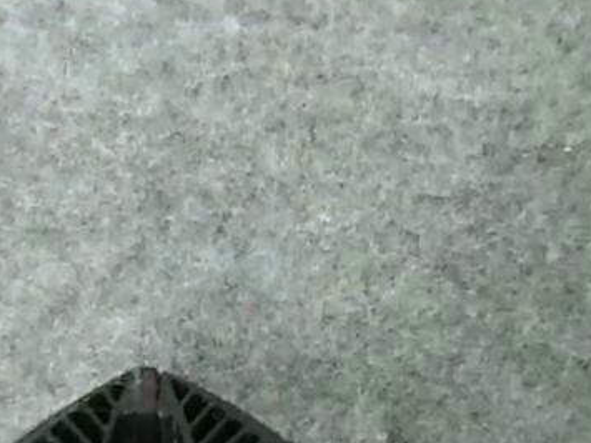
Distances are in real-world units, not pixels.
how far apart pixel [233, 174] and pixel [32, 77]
4.2 centimetres
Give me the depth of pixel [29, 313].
13.1 centimetres
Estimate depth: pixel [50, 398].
12.9 centimetres
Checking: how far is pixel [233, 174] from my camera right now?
13.8 centimetres
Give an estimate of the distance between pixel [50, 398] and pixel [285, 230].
5.2 centimetres
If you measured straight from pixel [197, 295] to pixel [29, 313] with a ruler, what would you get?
3.1 centimetres
